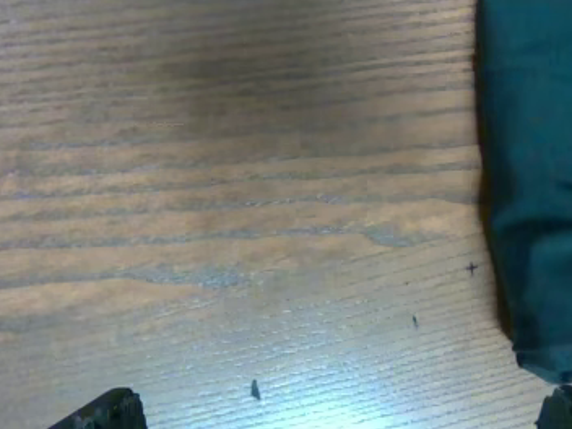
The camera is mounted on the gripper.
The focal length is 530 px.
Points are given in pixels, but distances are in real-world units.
The distance from pixel (34, 96) to pixel (329, 322) is 17.0 centimetres.
The estimated depth of pixel (268, 156) from the camera is 25.4 centimetres.
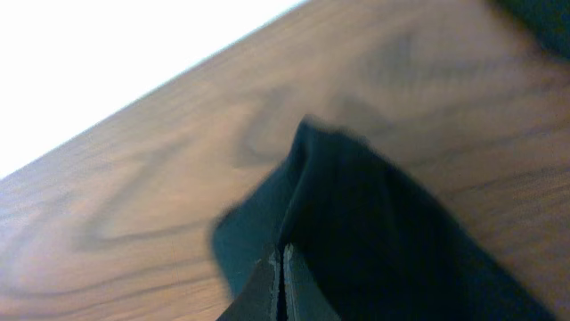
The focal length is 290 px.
The distance from pixel (546, 82) to pixel (369, 268) is 10.8 centimetres.
The estimated depth of pixel (388, 296) from the camera is 12.0 centimetres.
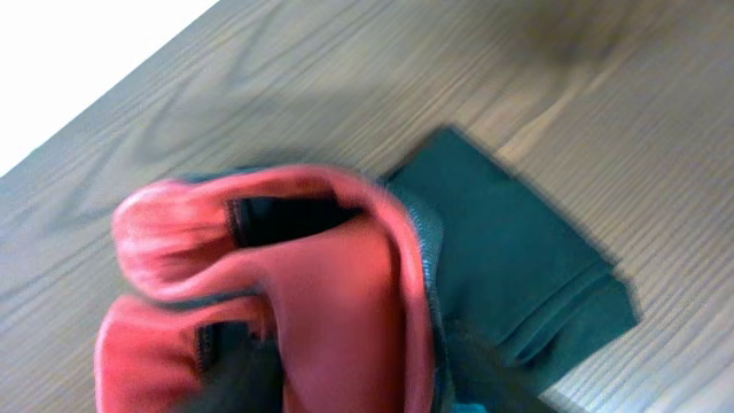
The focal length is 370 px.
The distance from pixel (282, 20) to pixel (569, 288) is 34.6 centimetres.
The estimated depth of pixel (280, 33) from the camera is 36.2 centimetres.
